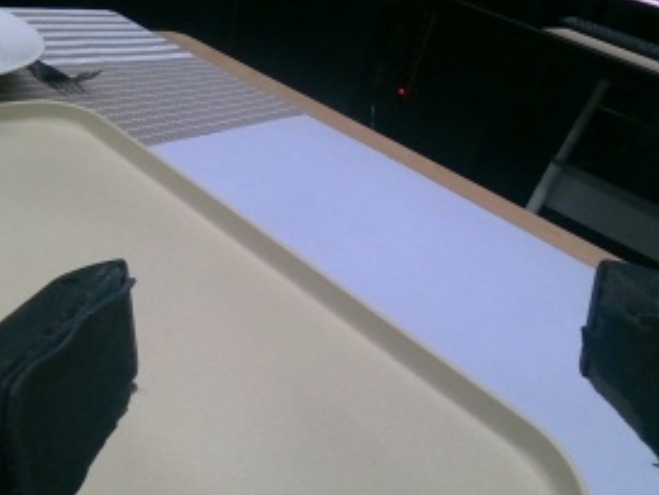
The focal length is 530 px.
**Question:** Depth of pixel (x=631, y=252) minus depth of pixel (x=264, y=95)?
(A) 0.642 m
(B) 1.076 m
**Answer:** B

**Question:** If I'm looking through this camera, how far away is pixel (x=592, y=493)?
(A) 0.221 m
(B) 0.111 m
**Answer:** A

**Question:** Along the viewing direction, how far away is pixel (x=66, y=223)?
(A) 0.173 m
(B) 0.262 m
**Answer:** B

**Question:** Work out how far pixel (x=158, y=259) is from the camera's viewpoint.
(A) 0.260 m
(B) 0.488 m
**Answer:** A

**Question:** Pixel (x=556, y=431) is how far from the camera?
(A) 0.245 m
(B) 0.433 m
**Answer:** A

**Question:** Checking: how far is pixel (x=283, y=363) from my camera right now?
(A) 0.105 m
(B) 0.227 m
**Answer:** B

